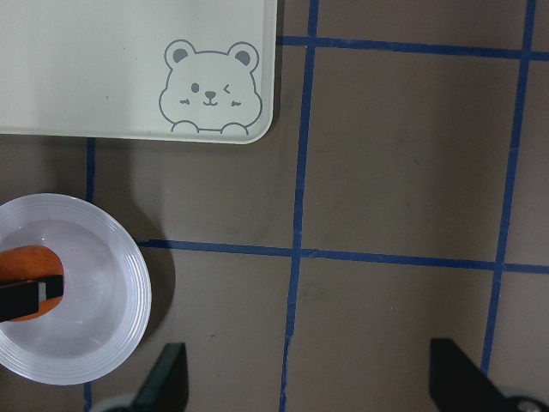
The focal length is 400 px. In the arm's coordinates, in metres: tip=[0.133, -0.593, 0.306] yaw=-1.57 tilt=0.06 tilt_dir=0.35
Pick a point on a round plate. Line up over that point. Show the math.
Round plate: pixel (82, 339)
Going straight down, the gripper lands at: (293, 241)
Error right in the picture ≈ -0.250 m
Error up in the picture ≈ -0.112 m
Picture right, in the arm's axes = (cos(yaw), sin(yaw)) = (cos(-1.57), sin(-1.57)) = (0.001, -1.000)
Picture up, in the arm's axes = (-sin(yaw), cos(yaw)) = (1.000, 0.001)
Move = error right * picture right + error up * picture up = -0.250 * (0.001, -1.000) + (-0.112) * (1.000, 0.001) = (-0.112, 0.250) m
Target = tip + move = (0.133, -0.593) + (-0.112, 0.250) = (0.021, -0.343) m
Length of the move = sqrt((-0.112)^2 + 0.250^2) = 0.274 m
Lined up already (within 0.02 m)? 0.274 >= 0.02, so no
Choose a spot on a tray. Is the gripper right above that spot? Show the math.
Tray: pixel (124, 69)
Going straight down, the gripper lands at: (293, 241)
Error right in the picture ≈ -0.185 m
Error up in the picture ≈ 0.198 m
Picture right, in the arm's axes = (cos(yaw), sin(yaw)) = (cos(-1.57), sin(-1.57)) = (0.001, -1.000)
Picture up, in the arm's axes = (-sin(yaw), cos(yaw)) = (1.000, 0.001)
Move = error right * picture right + error up * picture up = -0.185 * (0.001, -1.000) + 0.198 * (1.000, 0.001) = (0.198, 0.185) m
Target = tip + move = (0.133, -0.593) + (0.198, 0.185) = (0.331, -0.408) m
Length of the move = sqrt(0.198^2 + 0.185^2) = 0.271 m
Lined up (within 0.02 m)? 0.271 >= 0.02, so no
